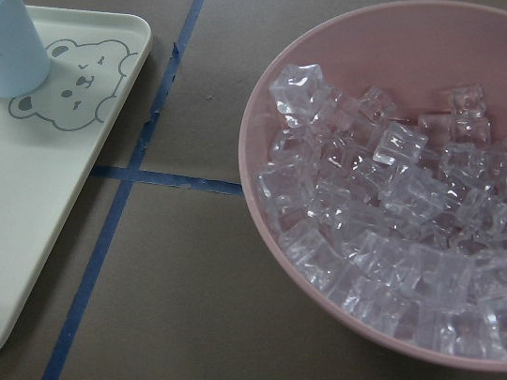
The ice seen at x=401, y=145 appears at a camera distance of 26.4cm.
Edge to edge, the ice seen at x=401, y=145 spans 2.4cm.
